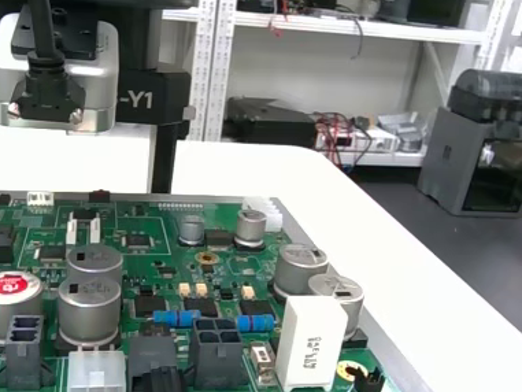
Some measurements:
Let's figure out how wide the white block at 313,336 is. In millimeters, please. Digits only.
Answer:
16
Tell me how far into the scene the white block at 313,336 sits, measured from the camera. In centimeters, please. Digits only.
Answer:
14.1
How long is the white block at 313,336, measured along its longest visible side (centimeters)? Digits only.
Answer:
2.6
